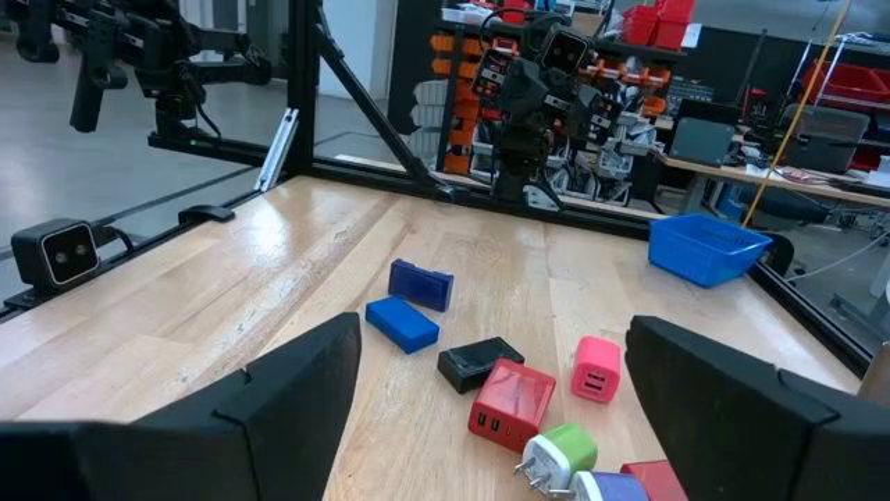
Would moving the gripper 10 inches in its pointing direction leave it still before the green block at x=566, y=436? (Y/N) N.
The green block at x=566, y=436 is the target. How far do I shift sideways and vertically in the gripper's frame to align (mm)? Right 61 millimeters, down 141 millimeters.
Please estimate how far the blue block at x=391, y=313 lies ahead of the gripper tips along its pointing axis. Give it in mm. About 251 millimeters.
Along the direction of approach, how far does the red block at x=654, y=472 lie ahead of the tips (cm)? About 10.2 centimeters.
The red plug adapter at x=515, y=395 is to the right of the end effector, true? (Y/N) Y.
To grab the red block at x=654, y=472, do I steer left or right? Right.
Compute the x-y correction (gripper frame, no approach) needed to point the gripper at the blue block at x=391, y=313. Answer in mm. Left 59 millimeters, down 130 millimeters.
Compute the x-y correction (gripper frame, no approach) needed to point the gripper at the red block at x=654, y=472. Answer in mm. Right 109 millimeters, down 154 millimeters.
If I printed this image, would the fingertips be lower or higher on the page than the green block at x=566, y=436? Higher.
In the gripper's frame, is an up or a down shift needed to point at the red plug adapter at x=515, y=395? Down.
